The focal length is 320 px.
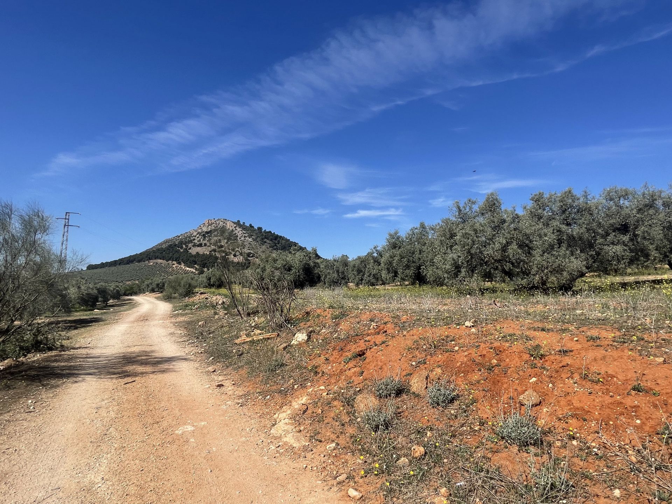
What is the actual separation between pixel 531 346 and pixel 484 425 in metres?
2.16

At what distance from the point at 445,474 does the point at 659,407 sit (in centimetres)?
278

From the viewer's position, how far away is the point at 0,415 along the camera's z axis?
22.1 ft

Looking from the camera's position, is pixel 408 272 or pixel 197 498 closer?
pixel 197 498

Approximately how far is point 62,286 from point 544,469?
97.3ft

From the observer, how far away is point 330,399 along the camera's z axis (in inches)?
264

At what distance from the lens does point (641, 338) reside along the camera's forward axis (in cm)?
580

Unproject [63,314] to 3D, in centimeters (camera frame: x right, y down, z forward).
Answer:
(-2182, 500, 2595)

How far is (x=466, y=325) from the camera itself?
8.14 m

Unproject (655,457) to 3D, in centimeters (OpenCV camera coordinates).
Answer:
(345, 222, 351)

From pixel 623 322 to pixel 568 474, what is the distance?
16.4 feet

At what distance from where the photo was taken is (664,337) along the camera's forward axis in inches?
223

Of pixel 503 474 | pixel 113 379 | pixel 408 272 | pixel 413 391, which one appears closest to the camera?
pixel 503 474

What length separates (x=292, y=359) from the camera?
9.66 m

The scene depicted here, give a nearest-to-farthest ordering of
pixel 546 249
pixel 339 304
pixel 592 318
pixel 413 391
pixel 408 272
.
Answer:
pixel 413 391 < pixel 592 318 < pixel 339 304 < pixel 546 249 < pixel 408 272

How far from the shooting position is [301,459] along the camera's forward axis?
500cm

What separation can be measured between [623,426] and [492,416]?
60.6 inches

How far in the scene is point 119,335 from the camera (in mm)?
16797

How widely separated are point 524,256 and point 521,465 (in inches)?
718

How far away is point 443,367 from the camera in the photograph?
6484 mm

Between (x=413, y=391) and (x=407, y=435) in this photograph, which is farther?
(x=413, y=391)

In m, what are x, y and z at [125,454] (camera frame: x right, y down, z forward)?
(-3.33, 3.21, 5.14)

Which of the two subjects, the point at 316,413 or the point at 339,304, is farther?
the point at 339,304
